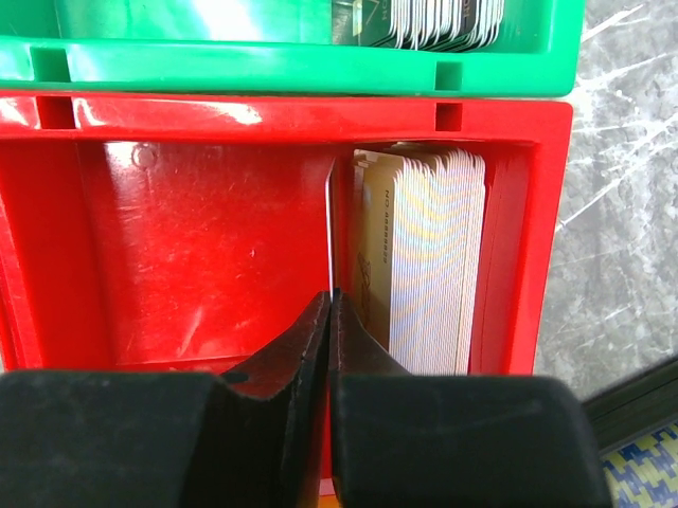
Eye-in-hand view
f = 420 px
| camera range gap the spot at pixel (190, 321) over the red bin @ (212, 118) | 0.092 m |
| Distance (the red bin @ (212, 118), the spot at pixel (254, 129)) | 0.010 m |
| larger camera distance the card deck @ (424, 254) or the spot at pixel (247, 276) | the spot at pixel (247, 276) |
